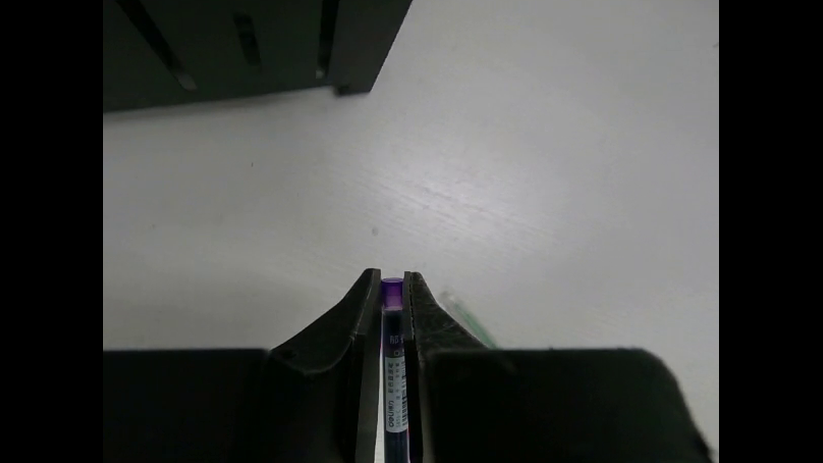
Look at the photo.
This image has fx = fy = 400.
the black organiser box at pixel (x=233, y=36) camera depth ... 15.0 cm
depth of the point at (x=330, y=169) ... 24.2 cm
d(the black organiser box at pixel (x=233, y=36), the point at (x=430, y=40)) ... 14.7 cm
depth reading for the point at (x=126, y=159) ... 21.3 cm
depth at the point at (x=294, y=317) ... 23.4 cm
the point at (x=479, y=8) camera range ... 27.2 cm
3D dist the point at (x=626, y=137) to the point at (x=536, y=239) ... 11.2 cm
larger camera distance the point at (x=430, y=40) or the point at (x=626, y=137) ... the point at (x=626, y=137)
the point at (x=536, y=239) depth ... 27.9 cm
